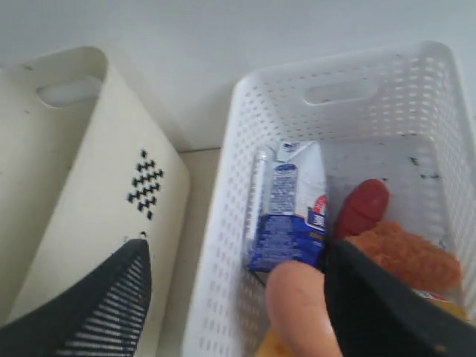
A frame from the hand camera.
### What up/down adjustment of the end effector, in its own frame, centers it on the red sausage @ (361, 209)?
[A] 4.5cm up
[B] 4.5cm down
[B]

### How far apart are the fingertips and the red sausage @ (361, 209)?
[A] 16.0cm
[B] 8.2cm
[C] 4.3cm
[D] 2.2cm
[A]

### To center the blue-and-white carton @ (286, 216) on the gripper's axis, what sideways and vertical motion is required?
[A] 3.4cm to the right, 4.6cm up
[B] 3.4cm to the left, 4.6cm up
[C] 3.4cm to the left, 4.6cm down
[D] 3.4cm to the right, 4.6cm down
[D]

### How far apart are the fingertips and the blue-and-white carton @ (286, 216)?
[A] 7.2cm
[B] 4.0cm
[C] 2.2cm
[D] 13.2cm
[D]

